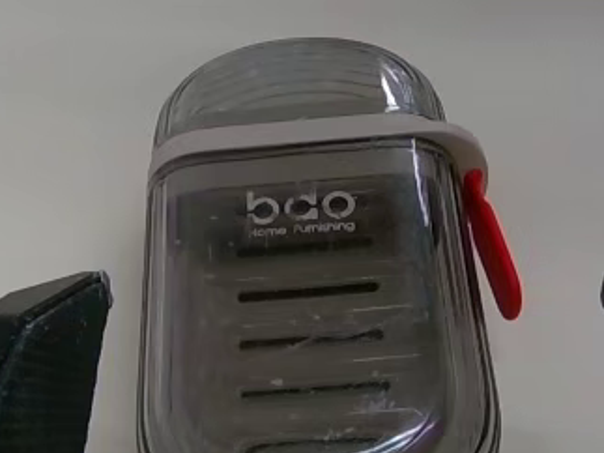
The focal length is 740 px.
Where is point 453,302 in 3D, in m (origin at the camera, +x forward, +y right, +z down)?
(0.134, 0.028, 0.014)

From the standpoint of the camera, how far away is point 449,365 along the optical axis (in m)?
0.13

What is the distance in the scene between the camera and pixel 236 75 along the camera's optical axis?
164mm

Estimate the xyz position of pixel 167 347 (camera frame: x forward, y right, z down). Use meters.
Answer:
(0.131, -0.024, 0.022)

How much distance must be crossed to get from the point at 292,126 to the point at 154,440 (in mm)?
68

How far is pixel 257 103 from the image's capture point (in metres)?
0.16

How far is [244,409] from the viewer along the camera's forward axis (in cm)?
12.4

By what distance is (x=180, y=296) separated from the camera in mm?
135

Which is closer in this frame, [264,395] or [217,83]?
[264,395]

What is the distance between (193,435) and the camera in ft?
0.40

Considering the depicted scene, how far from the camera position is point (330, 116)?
0.15m

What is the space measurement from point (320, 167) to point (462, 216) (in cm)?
3.0

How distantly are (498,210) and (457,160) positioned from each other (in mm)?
34

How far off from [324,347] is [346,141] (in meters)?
0.04

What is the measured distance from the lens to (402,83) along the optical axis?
160mm

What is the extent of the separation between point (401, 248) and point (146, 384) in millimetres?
53

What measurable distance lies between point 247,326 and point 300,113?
48 mm

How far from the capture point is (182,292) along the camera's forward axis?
136mm

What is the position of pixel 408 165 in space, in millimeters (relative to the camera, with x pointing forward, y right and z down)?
(145, 21, -12)
